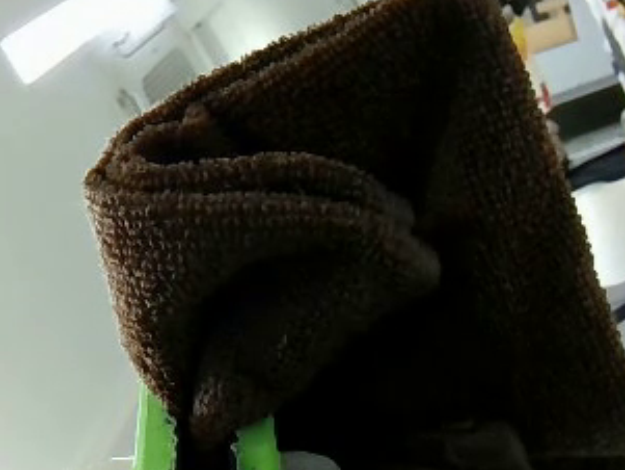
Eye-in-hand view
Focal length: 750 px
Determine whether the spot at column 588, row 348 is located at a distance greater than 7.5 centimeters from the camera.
yes
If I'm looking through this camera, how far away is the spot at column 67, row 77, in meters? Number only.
2.592
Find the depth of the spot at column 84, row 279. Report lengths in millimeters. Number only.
2414
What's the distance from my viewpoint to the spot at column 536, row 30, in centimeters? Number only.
329.9
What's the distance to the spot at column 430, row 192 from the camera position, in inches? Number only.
5.0
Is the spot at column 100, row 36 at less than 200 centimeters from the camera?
no
